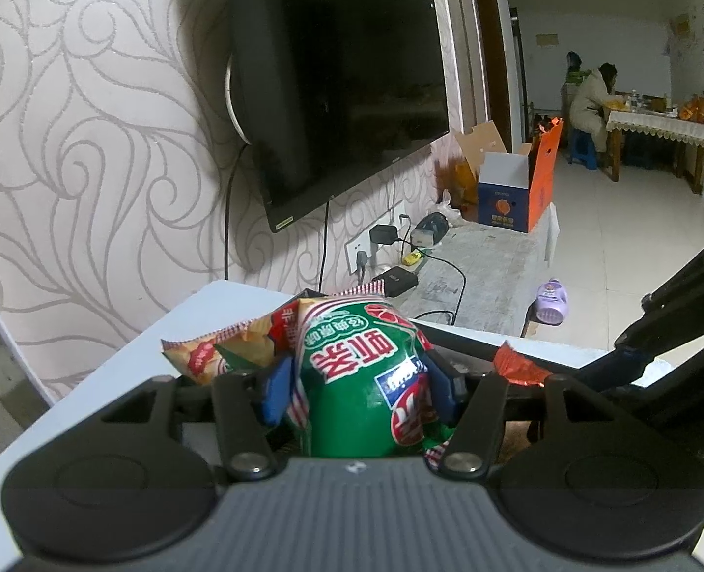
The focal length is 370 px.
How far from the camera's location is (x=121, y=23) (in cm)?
33.3

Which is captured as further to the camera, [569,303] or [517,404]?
[569,303]

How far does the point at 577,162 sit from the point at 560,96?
1.074 m

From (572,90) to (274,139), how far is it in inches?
180.83

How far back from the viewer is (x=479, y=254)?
3.627 ft

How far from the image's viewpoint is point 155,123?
43.8cm

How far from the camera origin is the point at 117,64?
35.6cm

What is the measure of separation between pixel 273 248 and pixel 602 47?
5069 mm

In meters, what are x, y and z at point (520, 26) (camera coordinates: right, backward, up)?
(2.195, -3.463, 3.357)

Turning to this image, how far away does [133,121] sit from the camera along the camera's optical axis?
1.338 ft

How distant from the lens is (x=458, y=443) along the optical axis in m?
0.066

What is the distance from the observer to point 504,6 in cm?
232.8

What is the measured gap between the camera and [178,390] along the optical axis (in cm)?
8.6

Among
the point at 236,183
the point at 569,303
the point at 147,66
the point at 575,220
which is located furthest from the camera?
the point at 575,220

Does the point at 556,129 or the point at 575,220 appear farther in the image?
the point at 575,220

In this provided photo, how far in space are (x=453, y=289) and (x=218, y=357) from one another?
0.845 m

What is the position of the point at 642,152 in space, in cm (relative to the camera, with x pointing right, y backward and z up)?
(343.2, -304.4, 153.9)

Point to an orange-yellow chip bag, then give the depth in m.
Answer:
[234, 355], 0.155 m
